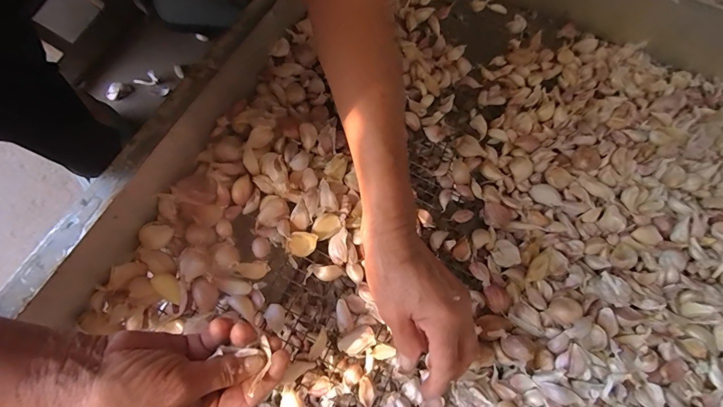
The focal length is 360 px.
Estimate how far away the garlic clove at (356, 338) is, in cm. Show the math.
Endpoints: (339, 349), (373, 330)
Physical span ≈ 3.7 cm
Span in the image = √((373 - 339)² + (349 - 330)²) = 39 px
Depth = focal length × physical span / span in the image = 360 × 3.7 / 39 = 34.2 cm
